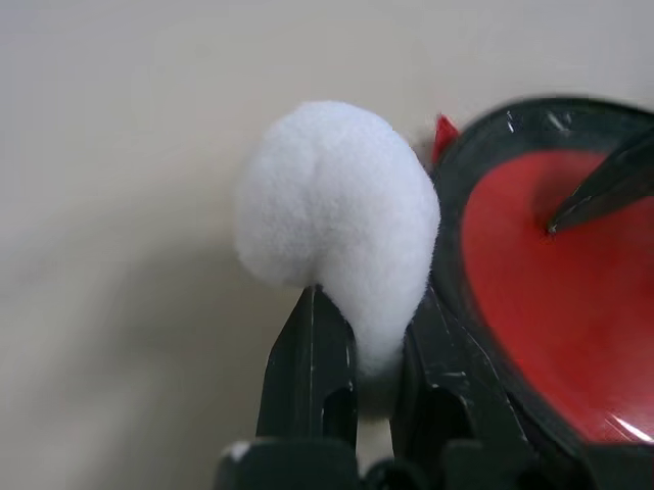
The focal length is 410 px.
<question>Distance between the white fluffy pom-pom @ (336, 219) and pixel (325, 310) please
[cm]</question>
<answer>1.6</answer>
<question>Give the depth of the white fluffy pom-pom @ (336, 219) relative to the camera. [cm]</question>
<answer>7.0</answer>
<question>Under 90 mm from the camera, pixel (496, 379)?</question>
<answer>Yes.</answer>
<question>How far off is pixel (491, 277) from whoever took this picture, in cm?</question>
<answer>12.7</answer>
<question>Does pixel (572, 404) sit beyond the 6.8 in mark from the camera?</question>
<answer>No.</answer>
